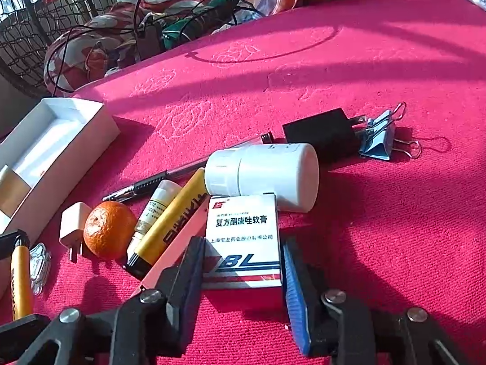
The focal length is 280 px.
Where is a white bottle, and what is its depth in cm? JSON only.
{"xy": [263, 176], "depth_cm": 13.2}
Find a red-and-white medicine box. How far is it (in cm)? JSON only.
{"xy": [242, 241], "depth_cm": 11.3}
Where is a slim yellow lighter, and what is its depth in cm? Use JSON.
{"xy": [167, 222], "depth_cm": 15.1}
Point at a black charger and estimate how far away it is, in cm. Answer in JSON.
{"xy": [321, 134], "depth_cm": 15.6}
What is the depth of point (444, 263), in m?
0.103
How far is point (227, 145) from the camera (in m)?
0.207
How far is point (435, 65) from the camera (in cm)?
19.2
